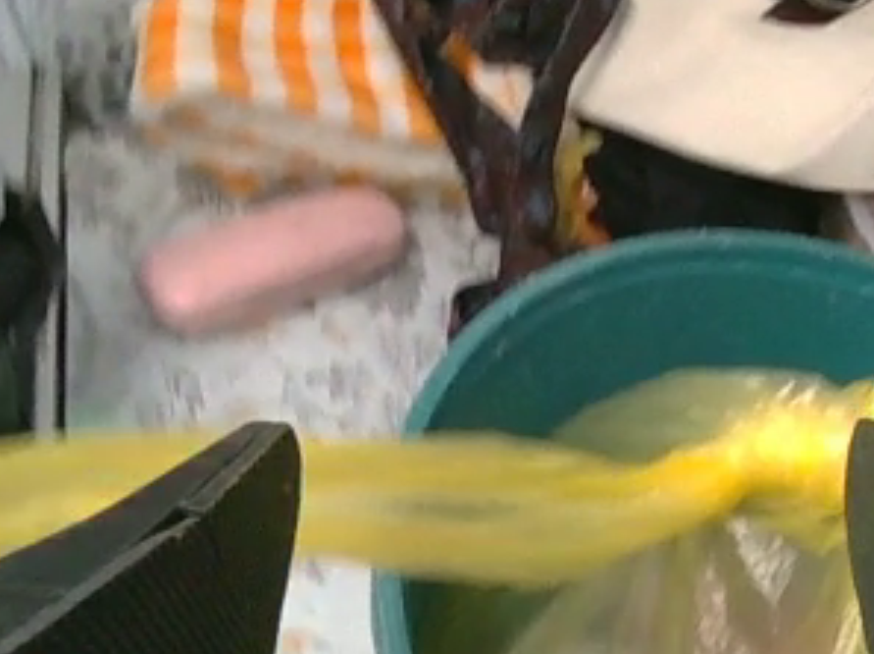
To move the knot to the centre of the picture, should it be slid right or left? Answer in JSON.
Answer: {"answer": "left"}
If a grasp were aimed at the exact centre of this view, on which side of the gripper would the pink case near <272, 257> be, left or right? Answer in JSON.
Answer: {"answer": "left"}
